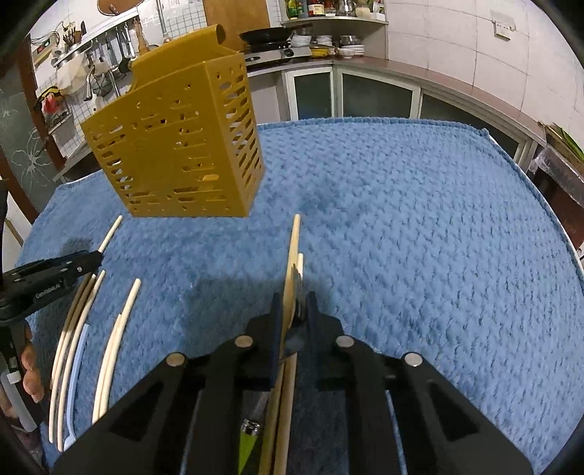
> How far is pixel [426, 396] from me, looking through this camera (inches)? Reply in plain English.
The range from the camera to pixel [426, 396] is 1.8 in.
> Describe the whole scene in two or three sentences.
A table covered with a textured blue cloth holds a mustard-yellow perforated container and several pale, thin sticks. Black gripper parts reach in from the bottom and the left edge. Behind the table is a kitchen with a counter, cabinets, white wall tiles and hanging utensils.
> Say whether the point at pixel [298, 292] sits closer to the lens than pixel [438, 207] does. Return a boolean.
True
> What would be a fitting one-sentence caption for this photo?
A robotic gripper hovers over thin sticks on a blue-covered table in a kitchen.
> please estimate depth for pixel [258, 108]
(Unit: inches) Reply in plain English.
Along the camera's viewing axis, pixel [258, 108] is 40.0 in out.
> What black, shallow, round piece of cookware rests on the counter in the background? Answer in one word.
Pan
